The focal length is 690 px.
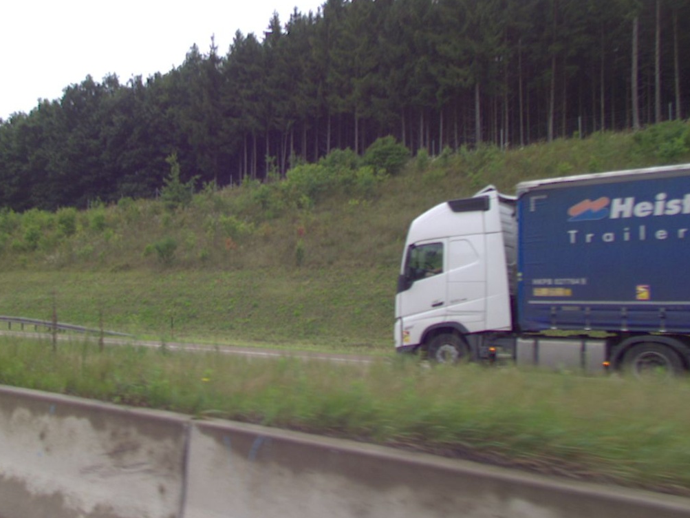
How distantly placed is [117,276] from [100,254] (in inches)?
268

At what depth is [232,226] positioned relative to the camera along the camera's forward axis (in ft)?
152

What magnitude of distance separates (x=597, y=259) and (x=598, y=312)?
96 cm

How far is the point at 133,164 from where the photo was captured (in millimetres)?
72656

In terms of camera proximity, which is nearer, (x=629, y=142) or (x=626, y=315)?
(x=626, y=315)

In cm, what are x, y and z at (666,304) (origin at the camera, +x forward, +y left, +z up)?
(1311, -547, -77)

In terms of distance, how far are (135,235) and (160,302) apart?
19015 mm

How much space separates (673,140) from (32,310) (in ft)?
130

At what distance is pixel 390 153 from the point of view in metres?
50.5

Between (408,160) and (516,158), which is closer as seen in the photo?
(516,158)

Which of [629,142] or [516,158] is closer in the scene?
[629,142]

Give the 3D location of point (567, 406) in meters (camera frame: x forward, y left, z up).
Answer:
(3.44, -1.02, -0.67)

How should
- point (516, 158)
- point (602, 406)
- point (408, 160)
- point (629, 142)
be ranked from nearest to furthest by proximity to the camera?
point (602, 406) → point (629, 142) → point (516, 158) → point (408, 160)

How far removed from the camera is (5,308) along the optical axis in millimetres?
46375

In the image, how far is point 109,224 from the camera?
61687 mm

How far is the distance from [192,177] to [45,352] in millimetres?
70250

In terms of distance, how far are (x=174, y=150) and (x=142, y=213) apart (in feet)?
37.6

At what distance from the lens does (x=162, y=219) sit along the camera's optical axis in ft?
179

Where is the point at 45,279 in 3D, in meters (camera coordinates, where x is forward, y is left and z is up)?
(51.11, 23.64, -1.50)

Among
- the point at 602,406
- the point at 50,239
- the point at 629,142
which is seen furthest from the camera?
the point at 50,239

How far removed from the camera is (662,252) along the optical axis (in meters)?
13.3

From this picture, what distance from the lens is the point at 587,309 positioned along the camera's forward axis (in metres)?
13.8

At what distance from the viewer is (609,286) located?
47.4ft
